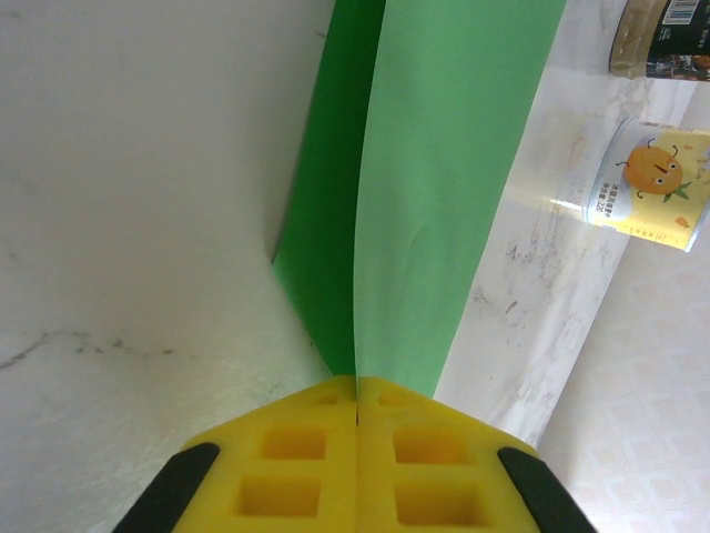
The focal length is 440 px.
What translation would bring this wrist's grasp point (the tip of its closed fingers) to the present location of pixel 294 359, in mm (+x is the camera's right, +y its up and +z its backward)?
(-15, 8, -7)

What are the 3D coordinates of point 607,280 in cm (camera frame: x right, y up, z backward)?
(31.0, -1.9, -52.7)

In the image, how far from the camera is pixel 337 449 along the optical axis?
0.204 feet

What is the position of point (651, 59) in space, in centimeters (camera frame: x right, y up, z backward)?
(13.6, 9.4, -19.6)

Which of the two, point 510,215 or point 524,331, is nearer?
point 510,215

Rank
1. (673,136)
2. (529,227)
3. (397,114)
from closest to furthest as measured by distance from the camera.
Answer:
(397,114) < (529,227) < (673,136)

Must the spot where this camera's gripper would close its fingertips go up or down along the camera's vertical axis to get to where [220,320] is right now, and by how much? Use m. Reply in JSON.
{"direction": "up", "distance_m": 0.019}

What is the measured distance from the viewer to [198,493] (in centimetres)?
5.2

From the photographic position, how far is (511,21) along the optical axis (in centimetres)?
12.3

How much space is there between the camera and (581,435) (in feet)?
1.99

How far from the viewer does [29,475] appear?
0.206 ft

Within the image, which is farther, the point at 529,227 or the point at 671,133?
the point at 671,133

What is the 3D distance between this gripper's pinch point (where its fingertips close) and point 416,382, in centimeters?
7.1

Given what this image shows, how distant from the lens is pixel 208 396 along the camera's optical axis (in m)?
0.09

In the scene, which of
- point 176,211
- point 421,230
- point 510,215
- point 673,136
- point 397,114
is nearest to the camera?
point 176,211

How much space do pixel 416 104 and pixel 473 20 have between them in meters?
0.03

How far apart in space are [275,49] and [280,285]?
0.144 feet

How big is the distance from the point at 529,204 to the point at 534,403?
306 millimetres

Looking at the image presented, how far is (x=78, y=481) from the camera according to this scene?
6.9 cm

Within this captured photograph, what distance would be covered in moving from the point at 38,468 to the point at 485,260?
0.501ft

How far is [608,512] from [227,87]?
73.4 centimetres

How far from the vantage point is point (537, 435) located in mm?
566

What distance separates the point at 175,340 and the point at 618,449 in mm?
681

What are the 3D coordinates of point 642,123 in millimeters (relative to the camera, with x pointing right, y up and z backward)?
(186, 90, -276)

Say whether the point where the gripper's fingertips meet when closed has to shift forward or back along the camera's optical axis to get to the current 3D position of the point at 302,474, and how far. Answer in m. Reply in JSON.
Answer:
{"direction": "back", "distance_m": 0.039}

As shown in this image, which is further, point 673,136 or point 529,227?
point 673,136

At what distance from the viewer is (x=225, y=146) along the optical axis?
0.224 feet
